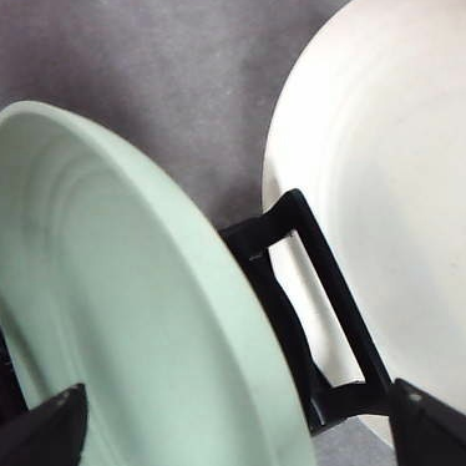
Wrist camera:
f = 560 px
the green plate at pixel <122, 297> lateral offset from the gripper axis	left 4.0cm
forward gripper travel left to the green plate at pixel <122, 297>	6.8cm
